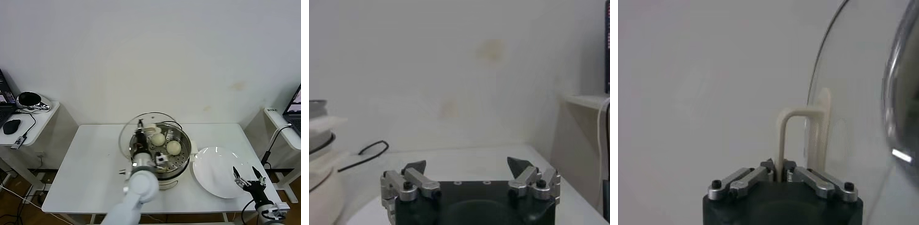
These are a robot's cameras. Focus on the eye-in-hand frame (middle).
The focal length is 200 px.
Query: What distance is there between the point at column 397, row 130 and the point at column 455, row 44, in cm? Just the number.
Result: 34.2
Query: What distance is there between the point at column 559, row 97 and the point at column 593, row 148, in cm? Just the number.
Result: 22.7
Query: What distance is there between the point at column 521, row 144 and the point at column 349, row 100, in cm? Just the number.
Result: 59.9
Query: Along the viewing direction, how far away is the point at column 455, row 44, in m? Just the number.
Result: 0.633
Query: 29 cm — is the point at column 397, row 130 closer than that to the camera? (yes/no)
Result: no
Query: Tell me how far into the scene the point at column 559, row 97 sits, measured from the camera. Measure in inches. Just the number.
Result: 26.3
